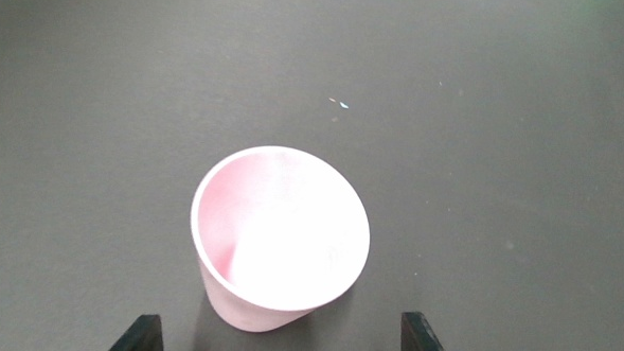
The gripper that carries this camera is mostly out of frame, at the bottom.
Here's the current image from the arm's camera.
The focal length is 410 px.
Please estimate the fingertips' distance from the pink cup at (x=296, y=213). In inches, please. Just the number. 3
